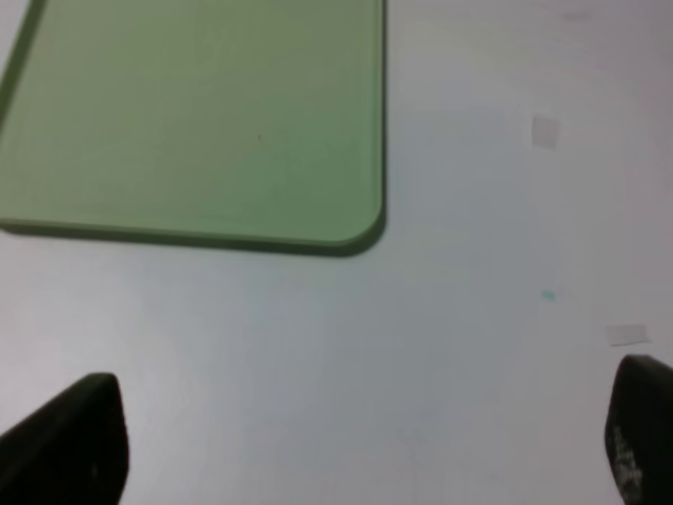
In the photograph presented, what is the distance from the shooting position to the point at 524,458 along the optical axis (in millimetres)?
364

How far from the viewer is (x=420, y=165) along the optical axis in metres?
0.453

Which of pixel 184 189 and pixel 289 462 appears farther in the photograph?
pixel 184 189

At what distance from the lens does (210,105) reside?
1.513 feet

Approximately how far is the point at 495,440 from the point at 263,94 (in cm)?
28.5

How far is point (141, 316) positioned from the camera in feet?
1.257

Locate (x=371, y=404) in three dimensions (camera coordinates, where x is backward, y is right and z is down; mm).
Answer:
(-370, 21, 89)

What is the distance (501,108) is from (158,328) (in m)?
0.295

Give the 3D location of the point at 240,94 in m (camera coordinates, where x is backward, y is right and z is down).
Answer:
(-0.468, -0.069, -0.113)

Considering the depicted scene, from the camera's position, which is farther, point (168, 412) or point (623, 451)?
point (168, 412)

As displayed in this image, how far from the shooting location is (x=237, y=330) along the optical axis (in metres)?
0.384

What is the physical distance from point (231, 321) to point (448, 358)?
133 mm

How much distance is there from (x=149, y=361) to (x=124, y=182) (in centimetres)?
12.5

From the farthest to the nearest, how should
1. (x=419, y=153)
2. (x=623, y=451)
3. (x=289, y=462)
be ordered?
(x=419, y=153)
(x=289, y=462)
(x=623, y=451)

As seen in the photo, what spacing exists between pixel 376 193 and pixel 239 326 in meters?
0.129

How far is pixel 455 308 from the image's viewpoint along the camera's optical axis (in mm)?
403

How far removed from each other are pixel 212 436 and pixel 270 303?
84mm

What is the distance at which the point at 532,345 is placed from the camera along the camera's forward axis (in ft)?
1.295

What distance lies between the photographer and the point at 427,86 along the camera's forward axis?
1.604ft

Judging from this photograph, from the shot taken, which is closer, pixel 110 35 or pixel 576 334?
pixel 576 334

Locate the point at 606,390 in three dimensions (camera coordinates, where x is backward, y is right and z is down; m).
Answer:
(-0.385, 0.162, 0.084)

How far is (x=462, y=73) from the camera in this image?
49.9cm

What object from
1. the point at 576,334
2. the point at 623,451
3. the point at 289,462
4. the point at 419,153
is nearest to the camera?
the point at 623,451
